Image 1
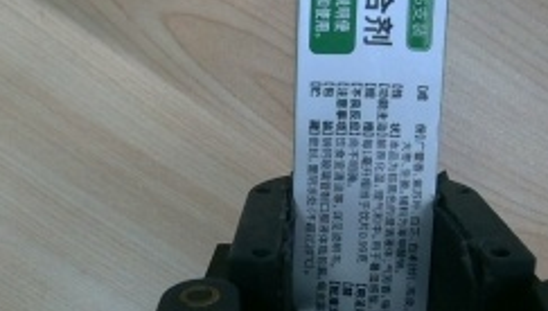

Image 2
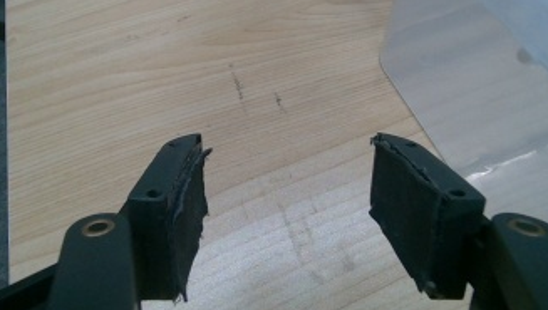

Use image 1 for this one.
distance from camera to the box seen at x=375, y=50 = 8.8 cm
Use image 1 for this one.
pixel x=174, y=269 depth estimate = 19.1 cm
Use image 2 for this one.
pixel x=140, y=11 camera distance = 26.3 cm
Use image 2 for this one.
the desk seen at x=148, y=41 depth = 24.9 cm
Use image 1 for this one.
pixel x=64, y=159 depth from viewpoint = 19.1 cm
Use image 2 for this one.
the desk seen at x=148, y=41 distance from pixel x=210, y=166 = 11.1 cm
